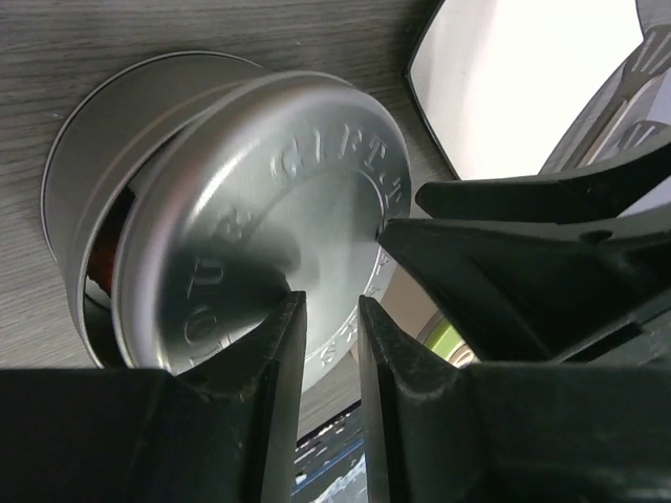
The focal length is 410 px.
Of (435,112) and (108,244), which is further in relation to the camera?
(435,112)

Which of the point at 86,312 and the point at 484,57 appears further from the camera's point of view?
the point at 484,57

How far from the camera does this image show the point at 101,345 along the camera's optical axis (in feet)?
0.396

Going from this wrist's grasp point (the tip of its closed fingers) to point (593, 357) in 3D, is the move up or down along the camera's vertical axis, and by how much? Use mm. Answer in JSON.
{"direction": "down", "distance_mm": 20}

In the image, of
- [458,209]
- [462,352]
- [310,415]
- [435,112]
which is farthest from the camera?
[310,415]

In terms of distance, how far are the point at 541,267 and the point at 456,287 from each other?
0.110 ft

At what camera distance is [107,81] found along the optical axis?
0.148 meters

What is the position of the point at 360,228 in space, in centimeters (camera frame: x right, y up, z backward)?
(1.0, 1.0, -16.4)

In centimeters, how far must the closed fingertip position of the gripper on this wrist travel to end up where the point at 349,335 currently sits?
4.7

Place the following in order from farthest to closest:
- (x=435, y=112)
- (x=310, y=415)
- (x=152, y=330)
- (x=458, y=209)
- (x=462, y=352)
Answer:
1. (x=310, y=415)
2. (x=462, y=352)
3. (x=435, y=112)
4. (x=458, y=209)
5. (x=152, y=330)

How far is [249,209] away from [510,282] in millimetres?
100

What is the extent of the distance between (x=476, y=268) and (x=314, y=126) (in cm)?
8.3

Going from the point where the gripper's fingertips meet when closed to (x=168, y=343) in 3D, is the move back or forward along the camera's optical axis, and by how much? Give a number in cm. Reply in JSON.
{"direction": "back", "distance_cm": 3.2}

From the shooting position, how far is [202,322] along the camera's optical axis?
12.4 centimetres

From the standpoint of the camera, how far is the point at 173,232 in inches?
4.09

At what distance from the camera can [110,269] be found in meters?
0.113

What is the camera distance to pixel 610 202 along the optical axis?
0.180 metres

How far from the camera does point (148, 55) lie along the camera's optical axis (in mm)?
153

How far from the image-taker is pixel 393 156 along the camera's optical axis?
0.159m

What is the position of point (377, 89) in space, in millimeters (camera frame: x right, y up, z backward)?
(24, 92, -230)

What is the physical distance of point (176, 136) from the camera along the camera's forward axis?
4.25 inches

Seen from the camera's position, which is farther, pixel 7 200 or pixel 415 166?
pixel 415 166

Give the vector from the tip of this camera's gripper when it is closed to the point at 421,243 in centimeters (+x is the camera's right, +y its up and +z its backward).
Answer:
(3.7, 2.1, -1.7)

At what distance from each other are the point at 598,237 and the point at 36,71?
194mm

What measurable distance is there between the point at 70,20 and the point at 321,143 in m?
0.095

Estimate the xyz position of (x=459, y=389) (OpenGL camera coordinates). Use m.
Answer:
(0.012, -0.013, -0.040)

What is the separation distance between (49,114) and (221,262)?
8.9 centimetres
